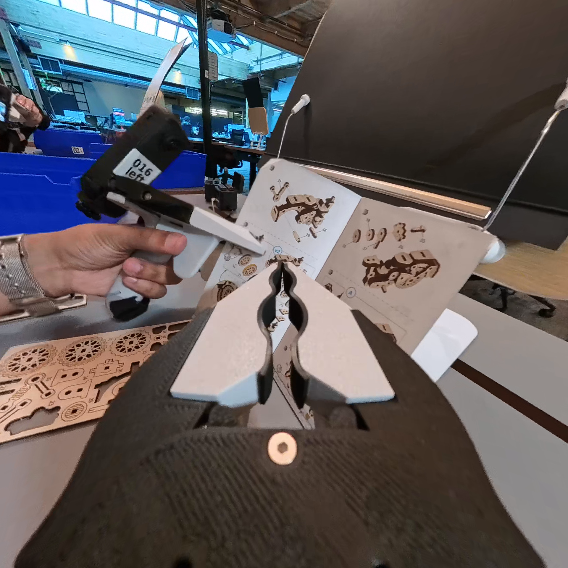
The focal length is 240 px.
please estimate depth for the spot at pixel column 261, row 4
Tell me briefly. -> Close to 186.3 inches.
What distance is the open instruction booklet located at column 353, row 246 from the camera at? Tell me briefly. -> About 7.0 inches from the camera.
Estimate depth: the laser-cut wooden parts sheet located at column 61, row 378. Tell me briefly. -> 7.4 inches from the camera.
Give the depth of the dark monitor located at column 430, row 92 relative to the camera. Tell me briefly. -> I'd say 6.8 inches.
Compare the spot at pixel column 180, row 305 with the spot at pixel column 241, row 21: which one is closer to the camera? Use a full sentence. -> The spot at pixel column 180, row 305 is the nearer one.
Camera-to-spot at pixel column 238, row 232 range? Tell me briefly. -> Close to 7.6 inches.
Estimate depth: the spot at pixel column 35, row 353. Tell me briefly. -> Roughly 8.0 inches.
